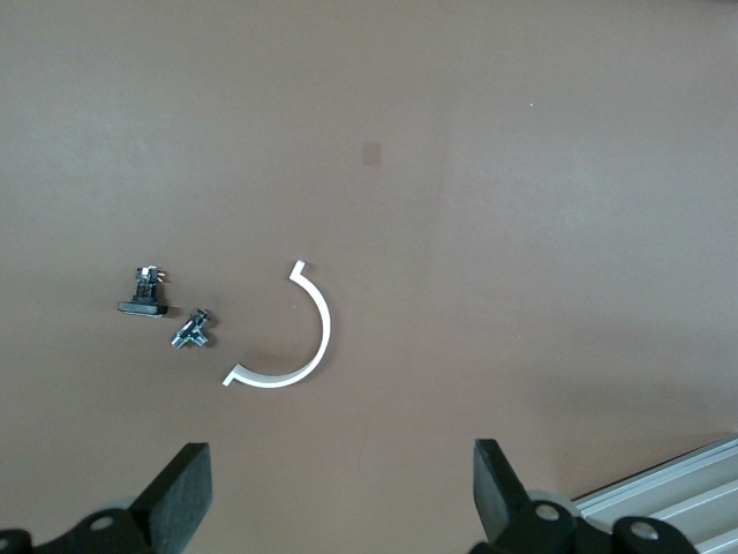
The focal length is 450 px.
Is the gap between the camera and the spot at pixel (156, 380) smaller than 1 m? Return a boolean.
True
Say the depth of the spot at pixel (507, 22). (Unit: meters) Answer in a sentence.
The spot at pixel (507, 22) sits about 0.552 m away.
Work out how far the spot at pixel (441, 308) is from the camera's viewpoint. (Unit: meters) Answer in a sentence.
It's about 0.598 m away.
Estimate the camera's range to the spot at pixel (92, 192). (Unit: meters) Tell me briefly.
0.570 m from the camera.
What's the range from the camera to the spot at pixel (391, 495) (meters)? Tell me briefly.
Around 0.631 m.
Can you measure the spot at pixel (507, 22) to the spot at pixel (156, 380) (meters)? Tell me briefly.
About 0.651 m.
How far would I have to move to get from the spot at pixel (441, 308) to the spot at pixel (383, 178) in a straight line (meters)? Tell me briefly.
About 0.187 m, straight-line.
